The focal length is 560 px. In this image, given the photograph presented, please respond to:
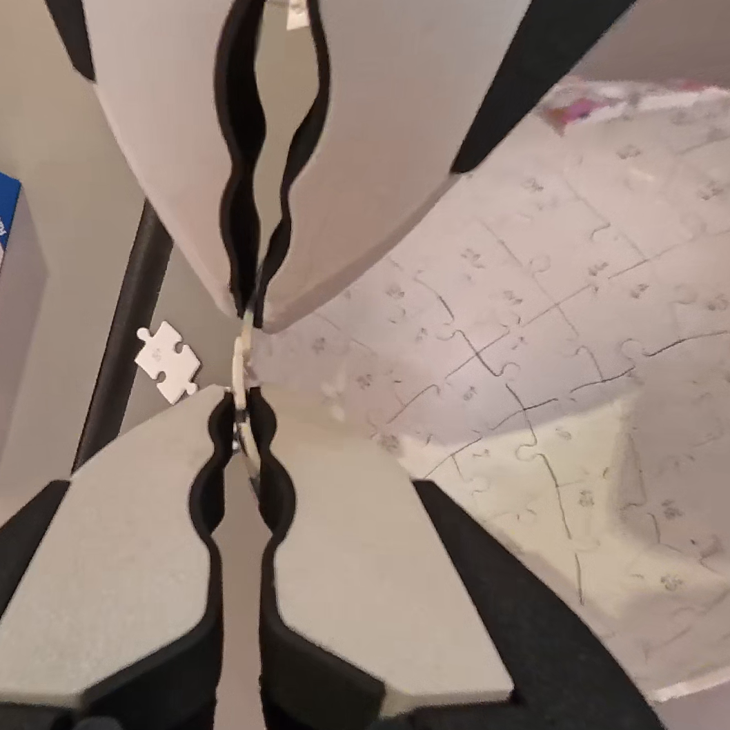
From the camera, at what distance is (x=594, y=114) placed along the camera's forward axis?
12.7 cm

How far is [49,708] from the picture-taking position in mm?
51

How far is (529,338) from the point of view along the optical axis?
0.19m

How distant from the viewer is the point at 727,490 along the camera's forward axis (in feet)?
0.48

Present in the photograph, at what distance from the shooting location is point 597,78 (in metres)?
0.22

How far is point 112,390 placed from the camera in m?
0.26

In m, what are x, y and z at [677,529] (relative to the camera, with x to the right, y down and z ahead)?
(0.074, 0.043, 0.153)

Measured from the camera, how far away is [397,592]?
74mm

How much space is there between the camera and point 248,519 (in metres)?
0.23

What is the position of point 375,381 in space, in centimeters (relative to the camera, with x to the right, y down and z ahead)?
(0.1, 0.7, 18.4)

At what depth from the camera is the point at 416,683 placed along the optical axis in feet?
0.20
